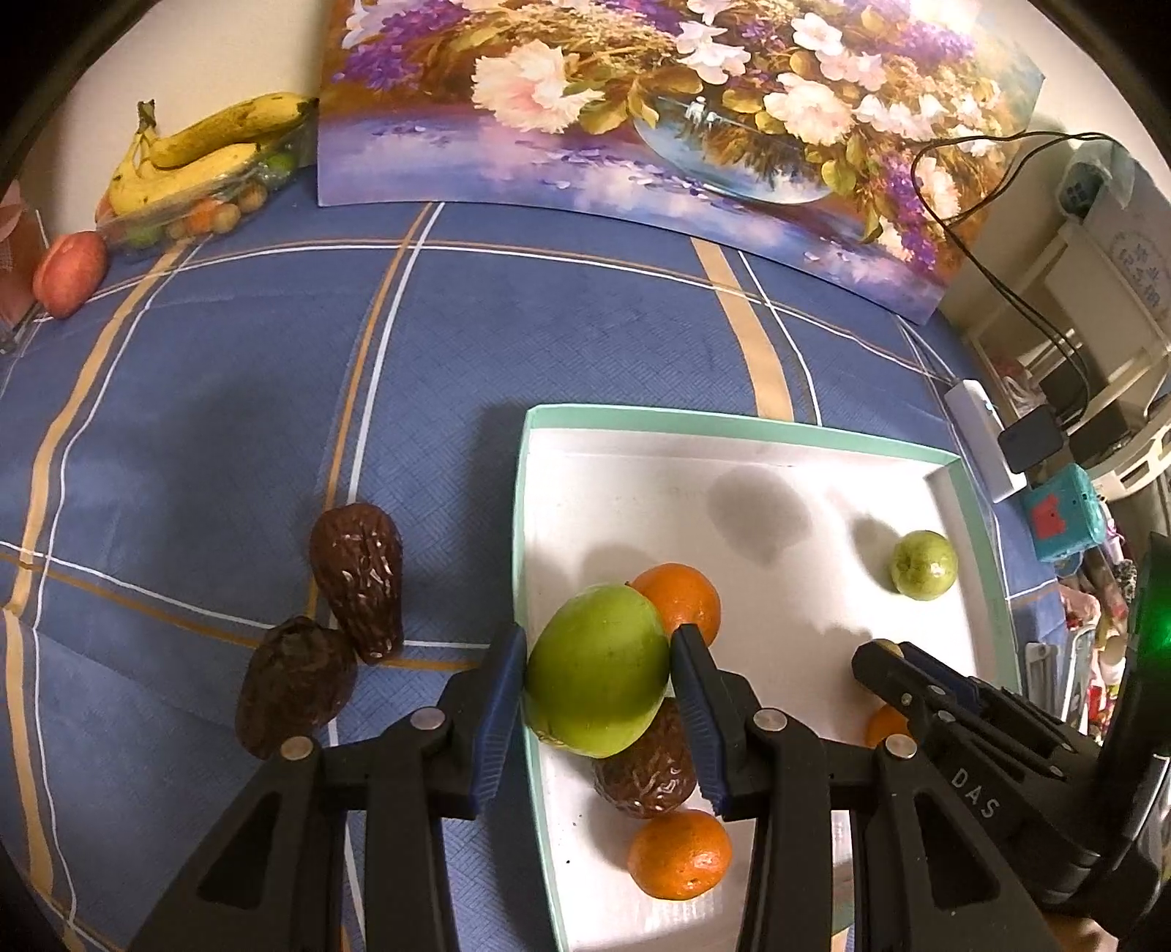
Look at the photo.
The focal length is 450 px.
Quick one: is the large green fruit at pixel (x=599, y=663) under 20 mm wide? Yes or no? no
Depth to the white tray, please. A rough figure will do. Use a full sentence. By my estimate, the white tray is 209 mm from the camera.
what depth is the dark wrinkled fruit at pixel (x=356, y=547) at
A rough figure will do. Use a full sentence. The dark wrinkled fruit at pixel (x=356, y=547) has a depth from the camera of 131 mm.
